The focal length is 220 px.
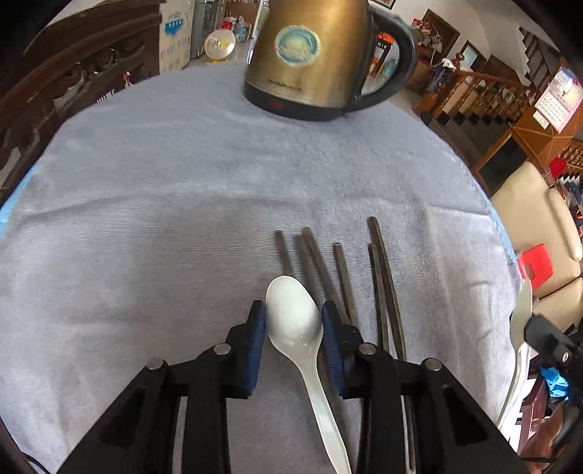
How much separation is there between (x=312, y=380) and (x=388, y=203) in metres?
0.178

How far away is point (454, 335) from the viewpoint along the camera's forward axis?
6.28 inches

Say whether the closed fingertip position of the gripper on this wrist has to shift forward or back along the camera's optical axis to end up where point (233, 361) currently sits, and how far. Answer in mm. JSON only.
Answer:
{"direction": "back", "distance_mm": 58}

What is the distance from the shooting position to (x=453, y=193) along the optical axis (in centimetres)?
27.3

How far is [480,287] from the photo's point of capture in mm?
200

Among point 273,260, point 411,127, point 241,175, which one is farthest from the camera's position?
point 411,127

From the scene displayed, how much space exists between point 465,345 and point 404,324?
0.093 metres

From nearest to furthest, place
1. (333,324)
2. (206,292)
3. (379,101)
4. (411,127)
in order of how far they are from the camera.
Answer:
(333,324)
(206,292)
(379,101)
(411,127)

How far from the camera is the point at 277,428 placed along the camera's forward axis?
0.334 feet

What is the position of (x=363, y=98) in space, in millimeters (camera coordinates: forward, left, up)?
(248, -102, 211)

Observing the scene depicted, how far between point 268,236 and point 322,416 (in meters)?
0.124

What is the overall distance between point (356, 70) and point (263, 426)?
1.208 feet

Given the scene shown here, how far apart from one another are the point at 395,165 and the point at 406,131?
149mm

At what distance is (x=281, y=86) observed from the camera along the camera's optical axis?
22.3cm

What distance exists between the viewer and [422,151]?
30.4 centimetres

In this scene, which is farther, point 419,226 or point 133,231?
point 419,226

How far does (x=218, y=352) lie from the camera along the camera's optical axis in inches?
2.88

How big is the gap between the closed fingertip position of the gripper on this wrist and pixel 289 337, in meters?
0.024

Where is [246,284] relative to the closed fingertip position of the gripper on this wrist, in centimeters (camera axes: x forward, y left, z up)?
(0.8, 2.8, 1.3)

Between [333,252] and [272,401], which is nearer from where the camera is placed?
[272,401]

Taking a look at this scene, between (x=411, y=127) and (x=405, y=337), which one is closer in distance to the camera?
(x=405, y=337)

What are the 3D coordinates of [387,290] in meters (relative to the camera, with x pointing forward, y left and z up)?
(0.162, -0.076, -0.031)

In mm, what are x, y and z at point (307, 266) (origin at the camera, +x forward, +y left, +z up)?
(155, -12, -11)

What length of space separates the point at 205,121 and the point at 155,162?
7.8 centimetres

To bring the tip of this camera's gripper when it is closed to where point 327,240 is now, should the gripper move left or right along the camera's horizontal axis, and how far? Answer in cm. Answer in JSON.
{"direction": "right", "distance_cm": 2.8}

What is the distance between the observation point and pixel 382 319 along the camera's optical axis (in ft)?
0.490

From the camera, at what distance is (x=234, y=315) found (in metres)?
0.128
